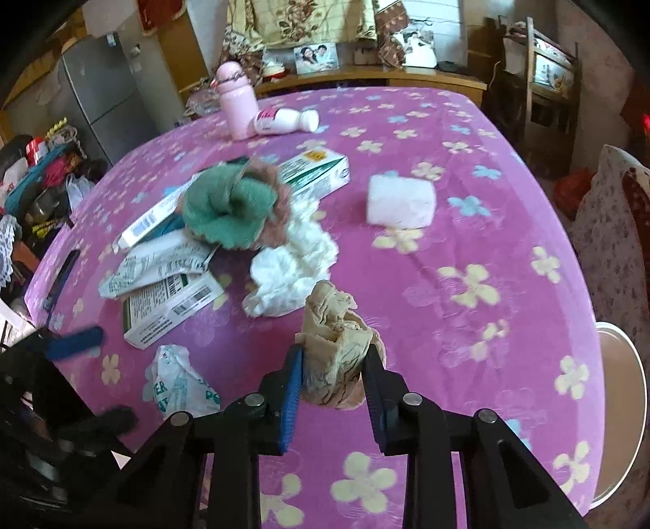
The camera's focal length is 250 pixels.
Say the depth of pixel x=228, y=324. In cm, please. Around 18.4 cm
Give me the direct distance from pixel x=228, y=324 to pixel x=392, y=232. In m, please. Around 0.156 m
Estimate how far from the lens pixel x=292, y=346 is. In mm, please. Around 110 mm
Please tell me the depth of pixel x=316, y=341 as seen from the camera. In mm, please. Around 105 mm
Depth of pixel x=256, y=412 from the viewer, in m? Around 0.071 m
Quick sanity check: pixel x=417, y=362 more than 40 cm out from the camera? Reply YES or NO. NO
